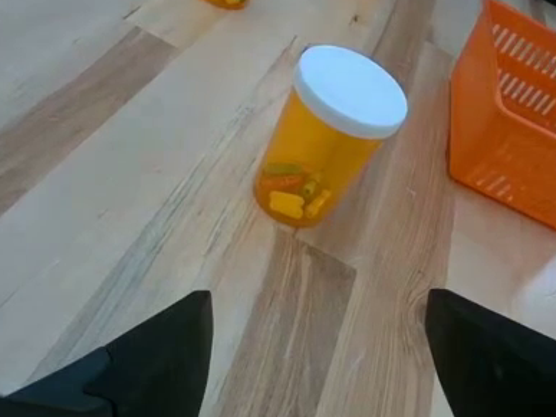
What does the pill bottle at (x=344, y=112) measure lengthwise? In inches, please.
3.0

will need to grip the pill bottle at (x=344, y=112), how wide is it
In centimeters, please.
3.8

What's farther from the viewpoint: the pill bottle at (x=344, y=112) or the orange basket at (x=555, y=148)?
orange basket

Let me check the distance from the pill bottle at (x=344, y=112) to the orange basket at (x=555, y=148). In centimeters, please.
13.9

